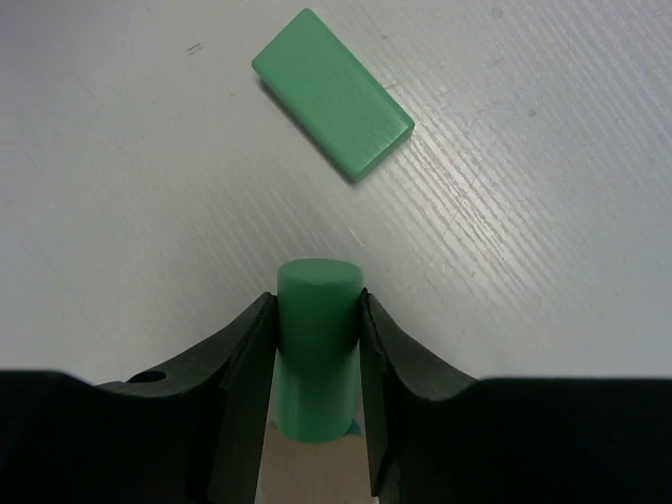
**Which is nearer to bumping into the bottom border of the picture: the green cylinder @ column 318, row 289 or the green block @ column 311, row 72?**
the green cylinder

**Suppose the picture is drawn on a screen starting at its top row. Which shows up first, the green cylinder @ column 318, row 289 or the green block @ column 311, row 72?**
the green block

